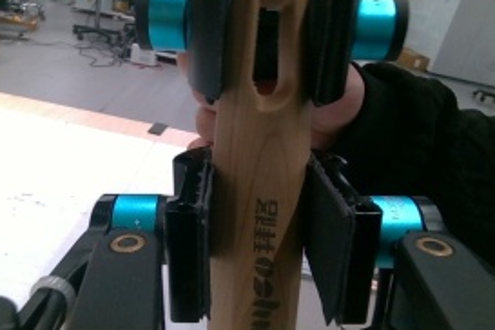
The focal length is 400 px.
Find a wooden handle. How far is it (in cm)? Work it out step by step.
Pixel: (262, 149)
Edges: (216, 171), (303, 174)
Span in the image = √((303 - 216)² + (174 - 171)²) = 87 px
Actual span ≈ 1.9 cm
Depth = focal length · actual span / span in the image = 400 · 1.9 / 87 = 8.7 cm
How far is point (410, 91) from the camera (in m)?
0.25
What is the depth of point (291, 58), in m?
0.08
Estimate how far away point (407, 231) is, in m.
0.08
